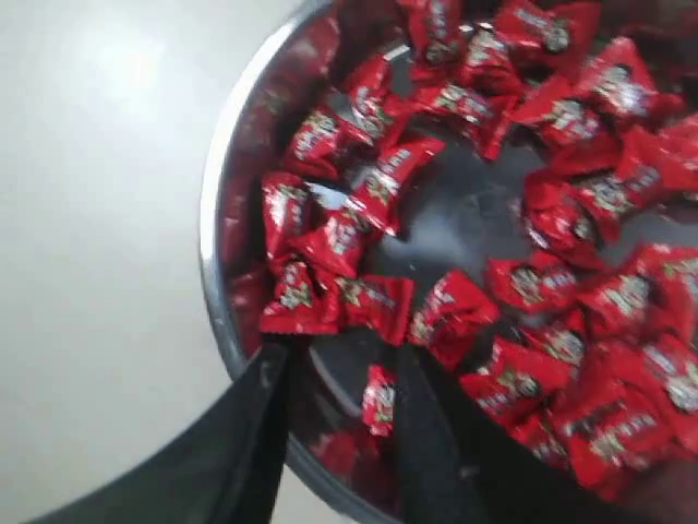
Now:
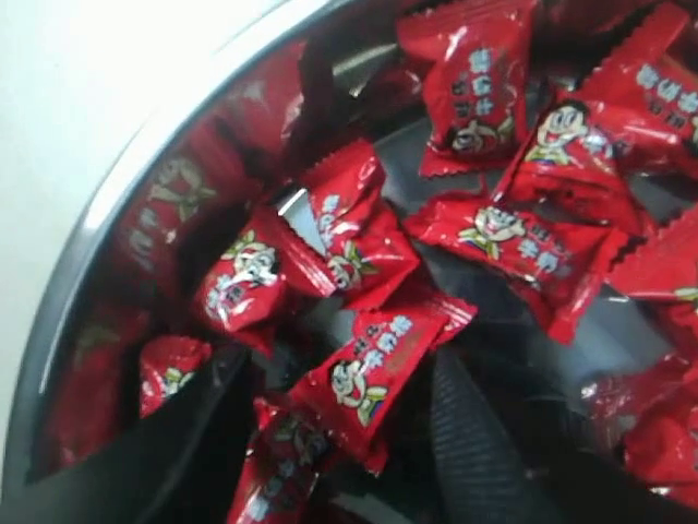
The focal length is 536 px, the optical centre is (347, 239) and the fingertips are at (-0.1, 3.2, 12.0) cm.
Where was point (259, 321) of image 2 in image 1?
[329, 153]
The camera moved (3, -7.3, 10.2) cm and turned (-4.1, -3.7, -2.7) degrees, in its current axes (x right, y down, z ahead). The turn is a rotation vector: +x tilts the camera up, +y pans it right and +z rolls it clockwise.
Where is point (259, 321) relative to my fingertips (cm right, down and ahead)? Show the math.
Same point in image 1: (329, 153)
Lens distortion: small
Corrected for the turn = (329, 153) rotated by (4.1, 3.7, 2.7) degrees = (369, 113)
Shift in y = 113 − 321 = -208 px
Pixels from centre = 113 − 239 = -126 px
Depth = (focal length × move down − pixels from centre × move ahead) / shift = (536 × (-7.3) − (-126) × 10.2) / (-208) = (-3912.8 − (-1285.2)) / (-208) = -2627.6 / (-208) = 12.6 cm
Right of the camera = (x − centre x) × depth / focal length = (259 − 347) × 12.6 / 536 = -2.1 cm
Down from the camera = (y − centre y) × depth / focal length = (321 − 239) × 12.6 / 536 = 1.9 cm
From the fingertips = (right, down, depth) − fingertips = (-2.1, 1.9, 12.6) − (-0.1, 3.2, 12.0) = (-2.0, -1.3, 0.6) cm
Between the fingers? maybe
